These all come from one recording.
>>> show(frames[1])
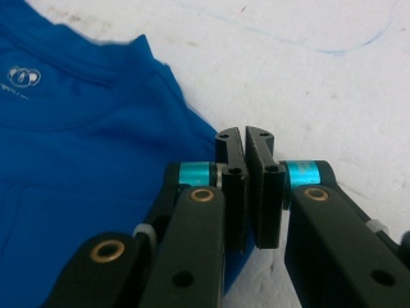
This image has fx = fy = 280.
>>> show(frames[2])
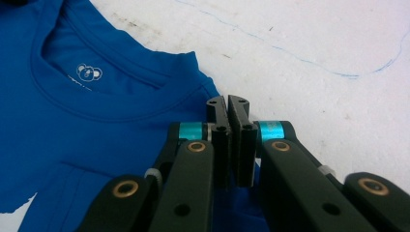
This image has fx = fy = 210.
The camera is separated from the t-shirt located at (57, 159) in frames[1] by 0.120 metres.
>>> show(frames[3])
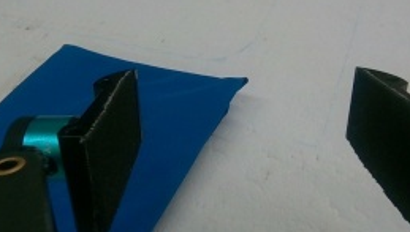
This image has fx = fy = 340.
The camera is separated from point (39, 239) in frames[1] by 0.106 metres.
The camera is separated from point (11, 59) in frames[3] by 0.313 metres.
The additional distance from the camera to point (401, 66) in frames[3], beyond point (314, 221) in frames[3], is 0.056 metres.
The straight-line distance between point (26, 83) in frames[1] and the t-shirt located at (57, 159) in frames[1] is 0.050 metres.
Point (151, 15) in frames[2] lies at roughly 0.159 metres from the camera.
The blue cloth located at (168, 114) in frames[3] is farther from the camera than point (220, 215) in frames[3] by 0.046 metres.
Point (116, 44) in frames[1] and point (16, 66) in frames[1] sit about 0.051 metres from each other.
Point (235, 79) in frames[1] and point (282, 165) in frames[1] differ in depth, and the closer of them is point (282, 165) in frames[1].
